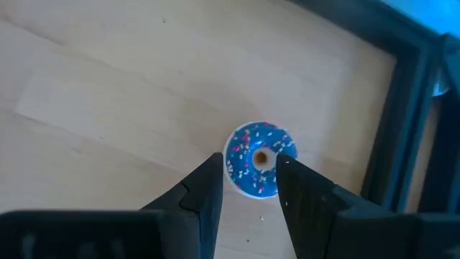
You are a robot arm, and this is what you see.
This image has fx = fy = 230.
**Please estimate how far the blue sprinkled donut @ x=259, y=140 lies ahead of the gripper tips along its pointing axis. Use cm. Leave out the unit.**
2.5

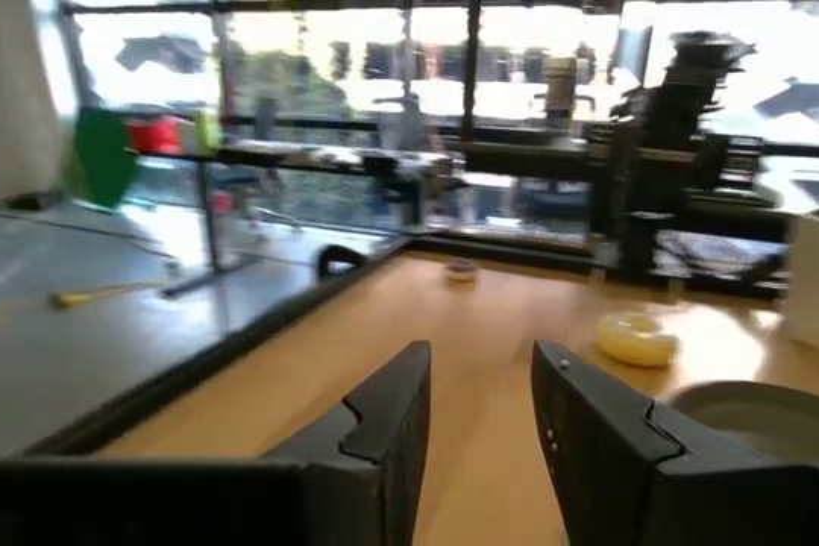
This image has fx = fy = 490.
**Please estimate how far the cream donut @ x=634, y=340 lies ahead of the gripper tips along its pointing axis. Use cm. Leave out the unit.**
33.4

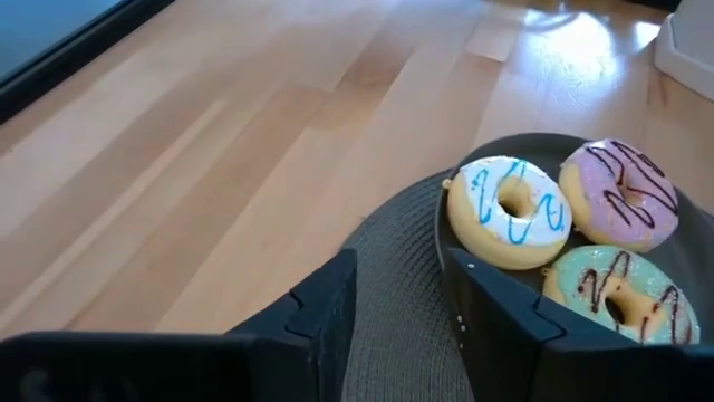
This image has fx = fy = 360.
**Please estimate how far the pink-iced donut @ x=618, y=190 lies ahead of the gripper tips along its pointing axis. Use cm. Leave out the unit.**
13.4

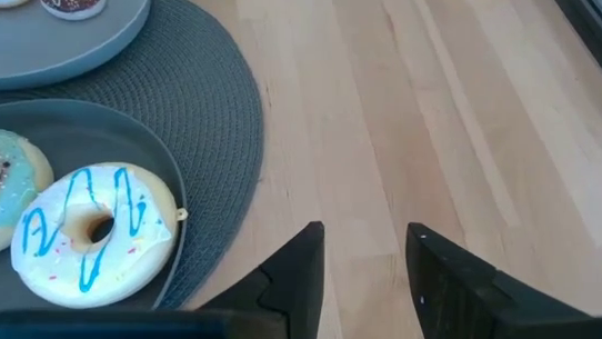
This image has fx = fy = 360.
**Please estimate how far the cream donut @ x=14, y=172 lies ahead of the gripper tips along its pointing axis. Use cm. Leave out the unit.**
9.8

